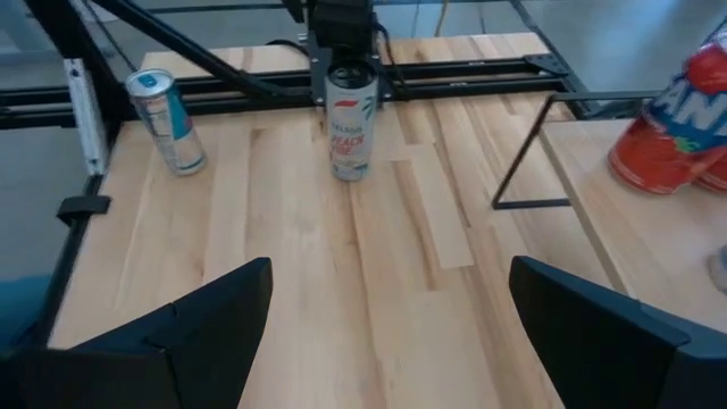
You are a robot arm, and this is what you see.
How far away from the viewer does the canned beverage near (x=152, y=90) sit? 40.6 cm.
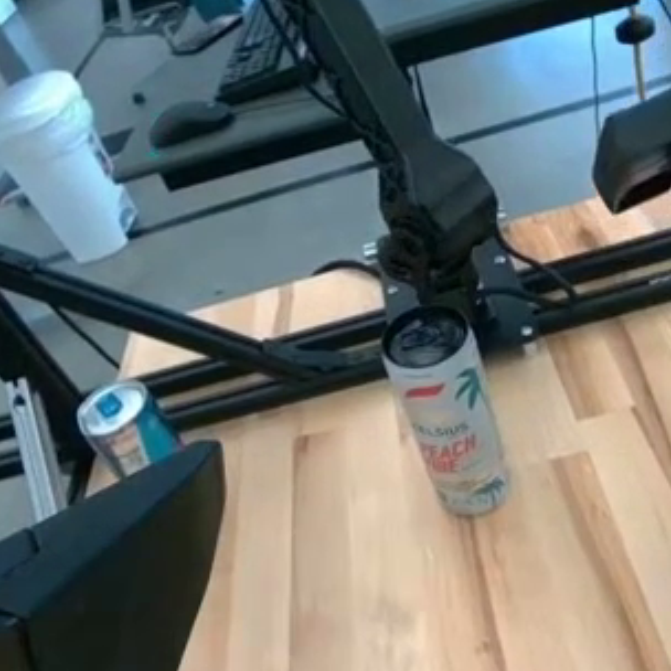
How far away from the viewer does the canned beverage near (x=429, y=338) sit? 42.9 cm.
